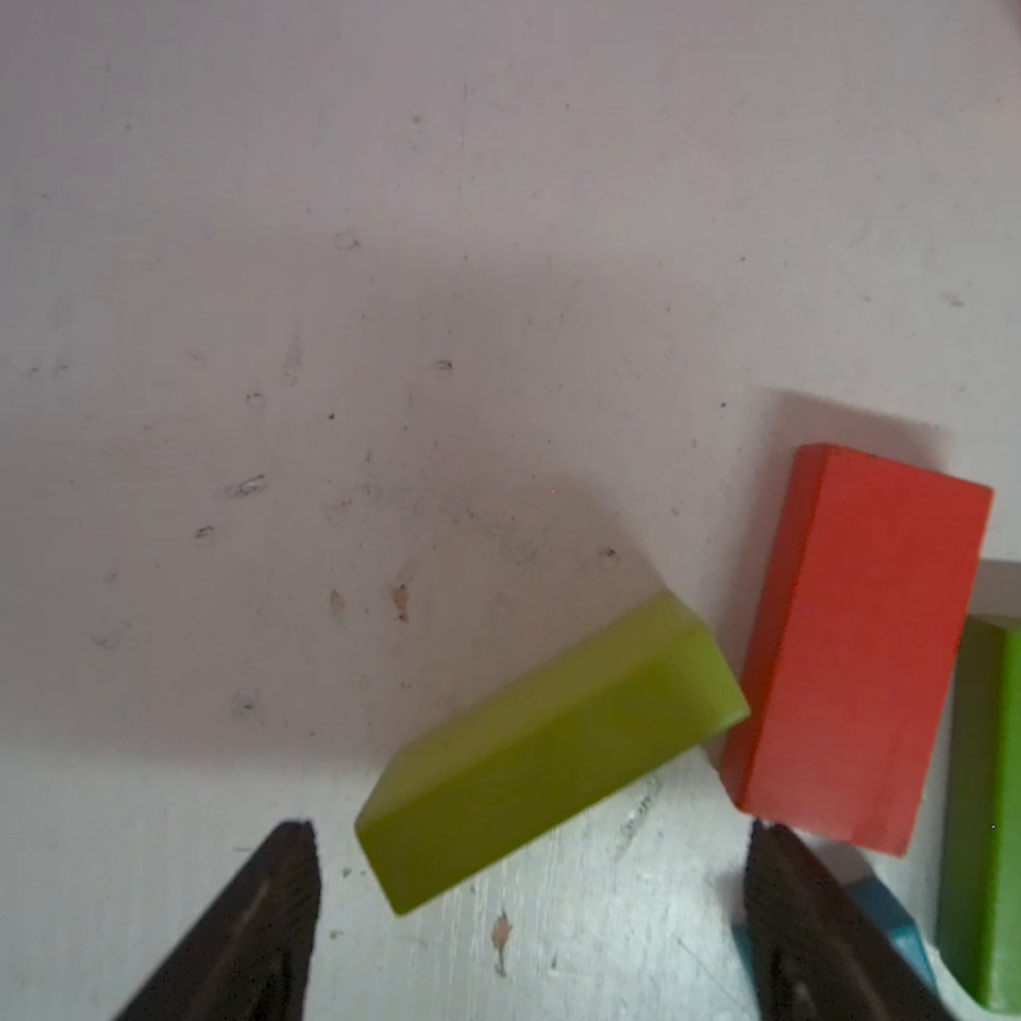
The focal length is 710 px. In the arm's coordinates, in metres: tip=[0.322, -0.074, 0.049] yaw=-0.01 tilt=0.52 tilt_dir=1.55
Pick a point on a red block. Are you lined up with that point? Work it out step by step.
Red block: at (879, 533)
Going straight down, the gripper lands at: (524, 813)
Gap right in the image ≈ 0.060 m
Gap up in the image ≈ 0.041 m
Image right, in the arm's axes = (cos(yaw), sin(yaw)) = (cos(-0.01), sin(-0.01)) = (1.000, -0.010)
Image up, in the arm's axes = (-sin(yaw), cos(yaw)) = (0.010, 1.000)
Move = gap right × image right + gap up × image up = 0.060 × (1.000, -0.010) + 0.041 × (0.010, 1.000) = (0.060, 0.040) m
Goal = tip + move = (0.322, -0.074) + (0.060, 0.040) = (0.382, -0.034) m
Length of the move = √(0.060² + 0.040²) = 0.072 m
Lined up (within 0.02 m)? 0.072 ≥ 0.02, so no
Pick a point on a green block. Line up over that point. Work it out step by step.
Green block: at (638, 692)
Going straight down, the gripper lands at: (524, 813)
Gap right in the image ≈ 0.018 m
Gap up in the image ≈ 0.018 m
Image right, in the arm's axes = (cos(yaw), sin(yaw)) = (cos(-0.01), sin(-0.01)) = (1.000, -0.010)
Image up, in the arm's axes = (-sin(yaw), cos(yaw)) = (0.010, 1.000)
Move = gap right × image right + gap up × image up = 0.018 × (1.000, -0.010) + 0.018 × (0.010, 1.000) = (0.018, 0.018) m
Goal = tip + move = (0.322, -0.074) + (0.018, 0.018) = (0.340, -0.056) m
Length of the move = √(0.018² + 0.018²) = 0.025 m
Lined up before moving (within 0.02 m)? 0.025 ≥ 0.02, so no
